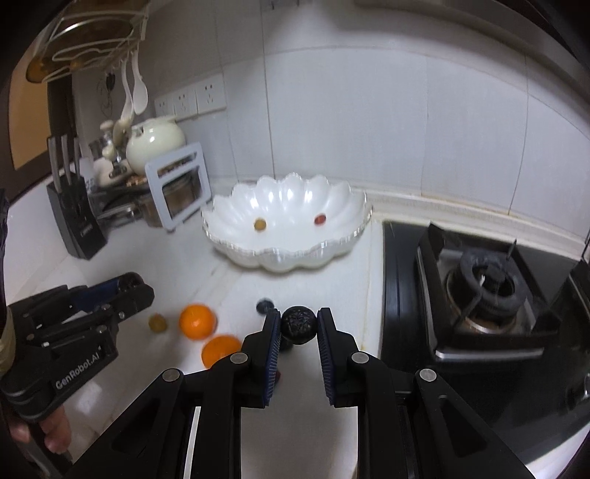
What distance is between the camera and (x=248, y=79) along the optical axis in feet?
1.264

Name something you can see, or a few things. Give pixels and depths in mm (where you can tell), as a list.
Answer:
- white shell-shaped bowl (229, 206): 421 mm
- gas stove (487, 295): 198 mm
- blueberry (264, 305)
- small yellowish fruit (158, 323): 239 mm
- bumpy black berry (298, 323): 117 mm

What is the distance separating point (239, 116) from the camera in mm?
448

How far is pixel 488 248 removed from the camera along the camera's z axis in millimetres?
273

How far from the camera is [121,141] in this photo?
403 millimetres

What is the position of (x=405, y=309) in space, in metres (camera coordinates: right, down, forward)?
(0.136, 0.071, 0.259)

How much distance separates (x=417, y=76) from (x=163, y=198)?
57.2cm

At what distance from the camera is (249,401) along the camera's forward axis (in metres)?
0.061

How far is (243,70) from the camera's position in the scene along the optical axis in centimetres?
37.3

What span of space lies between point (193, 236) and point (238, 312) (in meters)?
0.243

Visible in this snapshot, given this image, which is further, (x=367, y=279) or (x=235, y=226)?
(x=235, y=226)

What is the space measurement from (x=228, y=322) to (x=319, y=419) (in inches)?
6.29

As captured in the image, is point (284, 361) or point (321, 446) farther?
point (284, 361)

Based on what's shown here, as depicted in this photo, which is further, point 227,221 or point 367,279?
point 227,221

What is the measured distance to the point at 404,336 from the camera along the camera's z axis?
227 millimetres

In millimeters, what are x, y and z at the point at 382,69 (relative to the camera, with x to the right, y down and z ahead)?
(162, -351, 306)

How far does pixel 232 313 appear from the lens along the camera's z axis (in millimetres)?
277

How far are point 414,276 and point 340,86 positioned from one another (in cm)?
37.7
